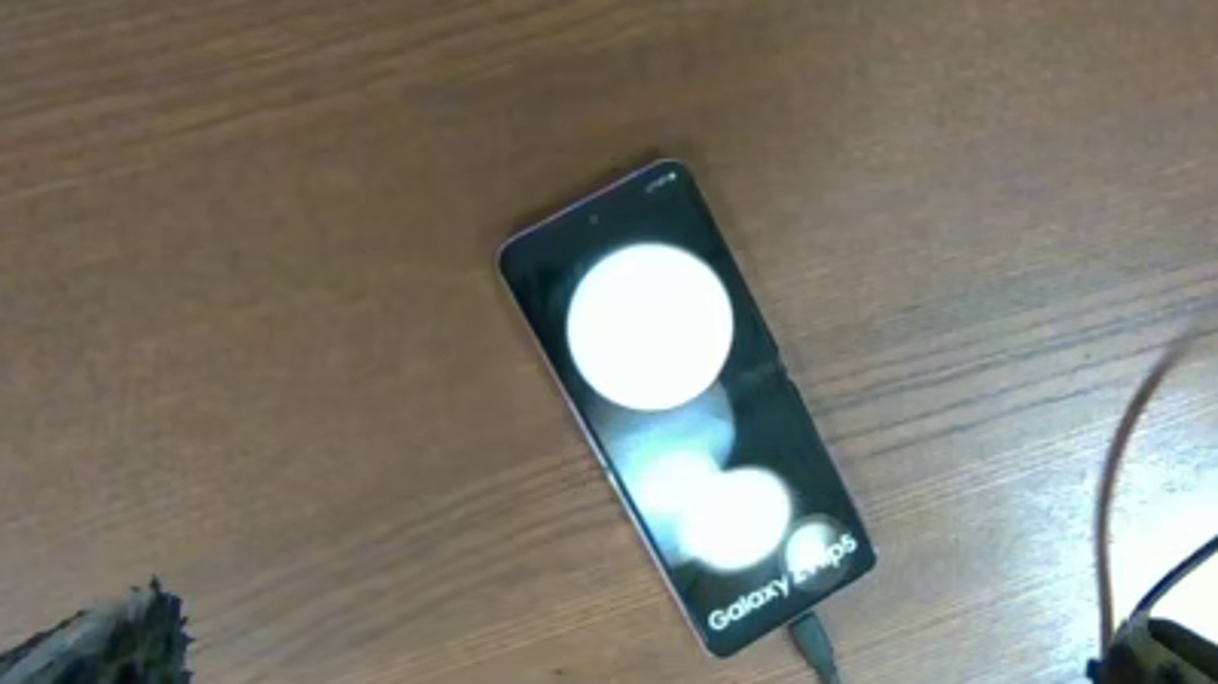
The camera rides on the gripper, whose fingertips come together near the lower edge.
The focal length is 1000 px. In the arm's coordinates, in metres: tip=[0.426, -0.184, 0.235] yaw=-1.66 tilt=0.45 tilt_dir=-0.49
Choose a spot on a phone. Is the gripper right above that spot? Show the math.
Phone: at (621, 276)
Where the gripper would land: (525, 383)
Error right in the image ≈ 0.031 m
Error up in the image ≈ 0.037 m
Image right, in the arm's axes = (cos(yaw), sin(yaw)) = (cos(-1.66), sin(-1.66)) = (-0.089, -0.996)
Image up, in the arm's axes = (-sin(yaw), cos(yaw)) = (0.996, -0.089)
Move = error right · image right + error up · image up = 0.031 · (-0.089, -0.996) + 0.037 · (0.996, -0.089) = (0.034, -0.034) m
Goal = tip + move = (0.426, -0.184) + (0.034, -0.034) = (0.460, -0.218) m
Distance to move = √(0.034² + (-0.034)²) = 0.048 m
Lined up (within 0.02 m)? 0.048 ≥ 0.02, so no
